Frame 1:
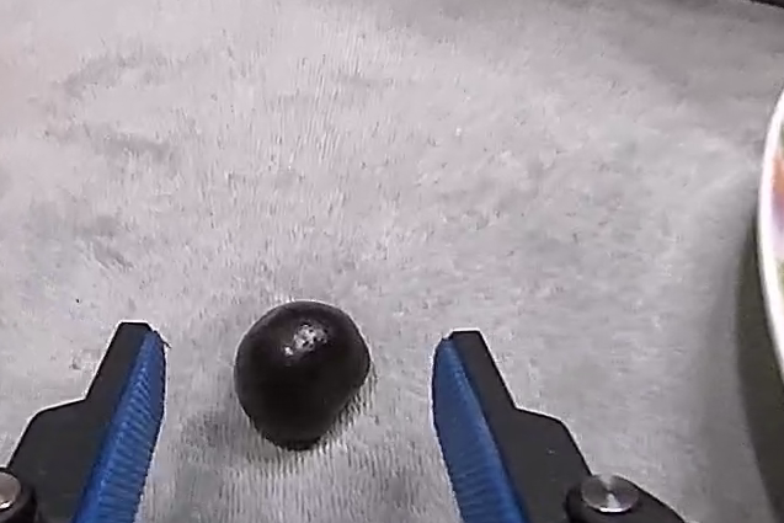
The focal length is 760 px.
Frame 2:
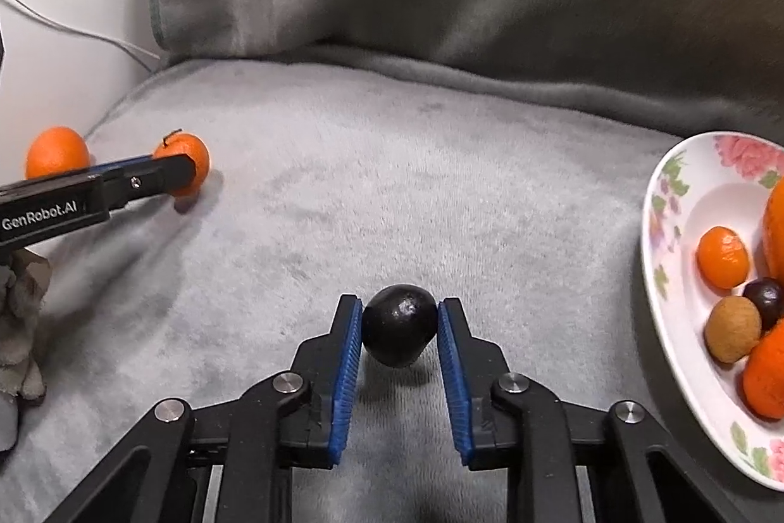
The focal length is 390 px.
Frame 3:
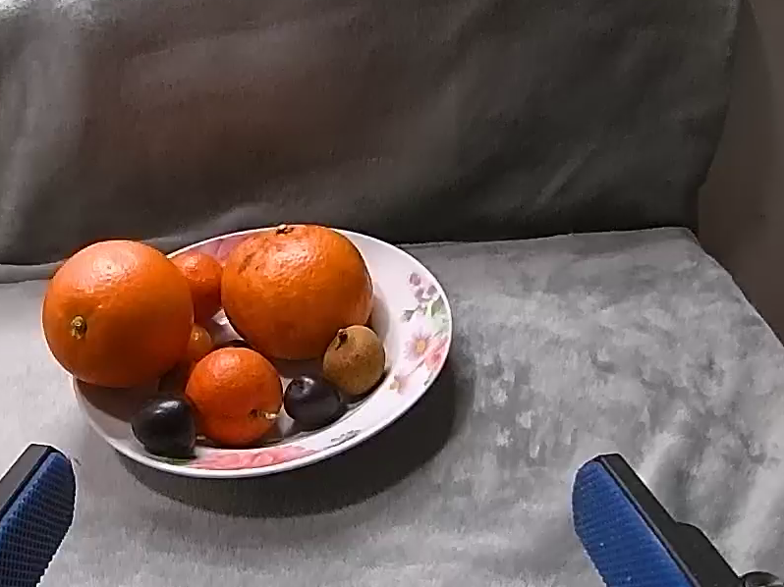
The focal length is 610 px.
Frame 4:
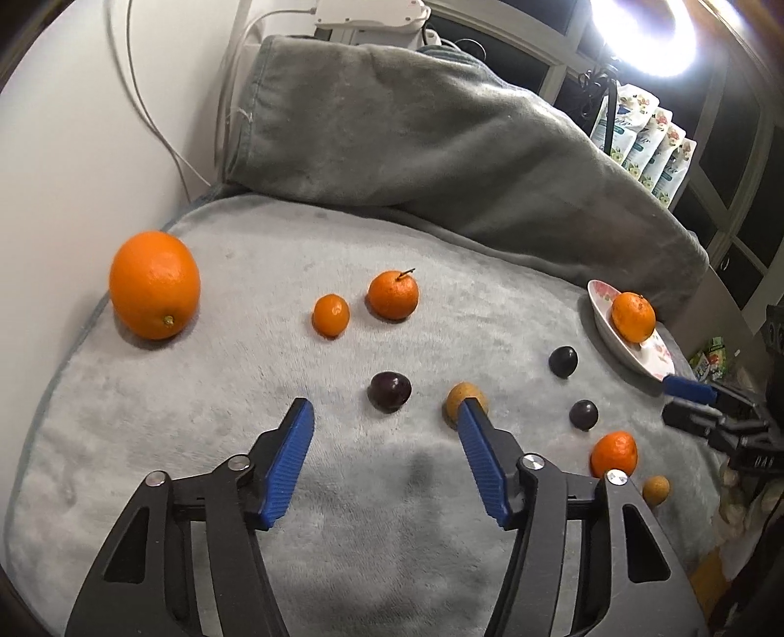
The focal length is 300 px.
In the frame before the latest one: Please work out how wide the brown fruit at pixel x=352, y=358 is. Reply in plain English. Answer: 2.7 centimetres or so.
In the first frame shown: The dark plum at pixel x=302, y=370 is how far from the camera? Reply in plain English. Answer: It's 13.2 centimetres away.
